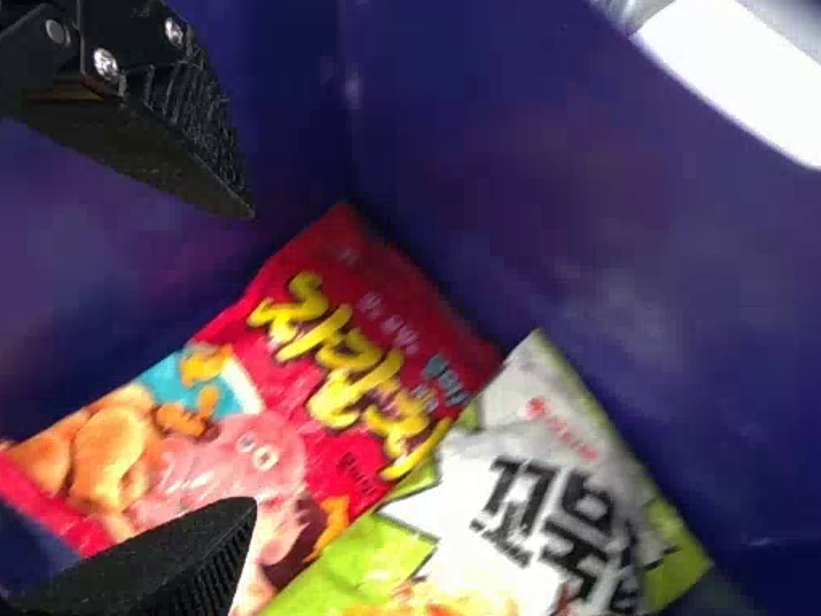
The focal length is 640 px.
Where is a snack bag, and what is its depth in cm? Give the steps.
Position in the image: (320, 390)
Opposite edges: (180, 352), (341, 531)
Apparent span = sqrt((341 - 180)^2 + (531 - 352)^2) = 241 px
True span: about 12.5 cm
Depth = focal length * true span / apparent span = 640 * 12.5 / 241 = 33.2 cm
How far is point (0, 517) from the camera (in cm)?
31.1
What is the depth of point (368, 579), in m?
0.297
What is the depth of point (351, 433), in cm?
32.7
